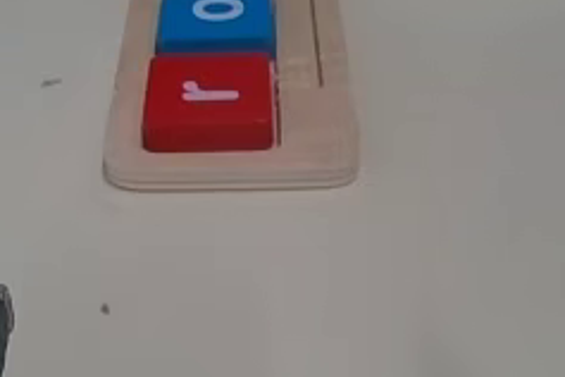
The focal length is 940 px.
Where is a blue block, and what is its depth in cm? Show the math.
Location: (218, 15)
Edge pixels: (158, 20), (272, 20)
Apparent size = 272 - 158 = 114 px
True size ≈ 3.2 cm
Depth = focal length · true size / apparent size = 940 · 3.2 / 114 = 26.4 cm
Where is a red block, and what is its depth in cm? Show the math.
Location: (208, 99)
Edge pixels: (146, 102), (272, 102)
Apparent size = 272 - 146 = 126 px
True size ≈ 3.1 cm
Depth = focal length · true size / apparent size = 940 · 3.1 / 126 = 23.1 cm
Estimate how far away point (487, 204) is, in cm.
21.7
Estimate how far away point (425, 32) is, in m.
0.275
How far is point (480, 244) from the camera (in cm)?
20.7
